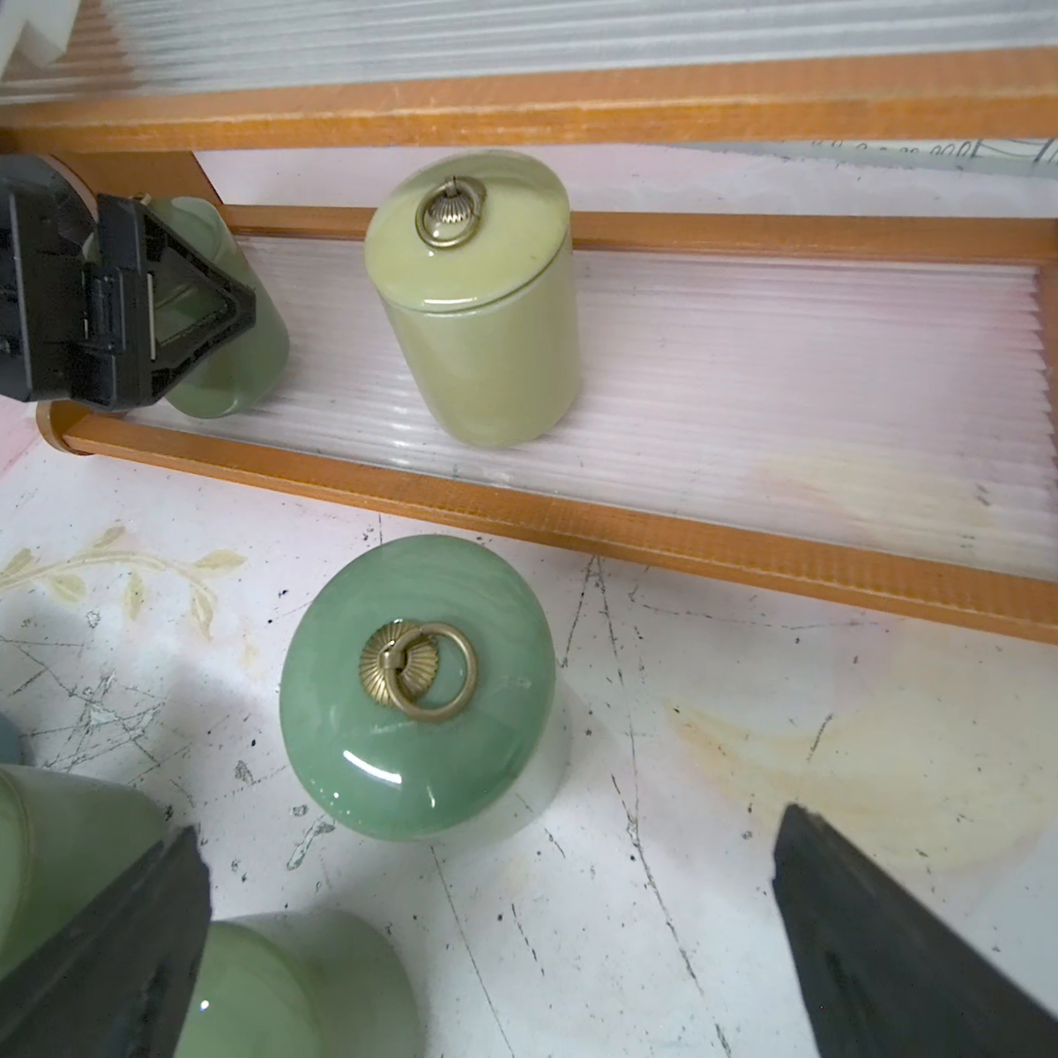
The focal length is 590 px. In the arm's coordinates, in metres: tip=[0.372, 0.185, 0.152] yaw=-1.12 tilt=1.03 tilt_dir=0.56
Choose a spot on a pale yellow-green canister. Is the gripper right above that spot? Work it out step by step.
Pale yellow-green canister: at (476, 301)
Where the gripper would land: (557, 887)
Offset right in the picture ≈ -0.011 m
Offset up in the picture ≈ 0.160 m
Picture right, in the arm's axes = (cos(yaw), sin(yaw)) = (cos(-1.12), sin(-1.12)) = (0.436, -0.900)
Picture up, in the arm's axes = (-sin(yaw), cos(yaw)) = (0.900, 0.436)
Move = offset right * picture right + offset up * picture up = -0.011 * (0.436, -0.900) + 0.160 * (0.900, 0.436) = (0.139, 0.080) m
New position = tip + move = (0.372, 0.185) + (0.139, 0.080) = (0.511, 0.265) m
Distance to move = sqrt(0.139^2 + 0.080^2) = 0.160 m
Lined up (within 0.02 m)? 0.160 >= 0.02, so no
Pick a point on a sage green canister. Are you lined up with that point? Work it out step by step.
Sage green canister: at (416, 689)
Where the gripper would land: (557, 887)
Offset right in the picture ≈ -0.027 m
Offset up in the picture ≈ 0.039 m
Picture right, in the arm's axes = (cos(yaw), sin(yaw)) = (cos(-1.12), sin(-1.12)) = (0.436, -0.900)
Picture up, in the arm's axes = (-sin(yaw), cos(yaw)) = (0.900, 0.436)
Move = offset right * picture right + offset up * picture up = -0.027 * (0.436, -0.900) + 0.039 * (0.900, 0.436) = (0.023, 0.041) m
New position = tip + move = (0.372, 0.185) + (0.023, 0.041) = (0.395, 0.226) m
Distance to move = sqrt(0.023^2 + 0.041^2) = 0.047 m
Lined up (within 0.02 m)? 0.047 >= 0.02, so no
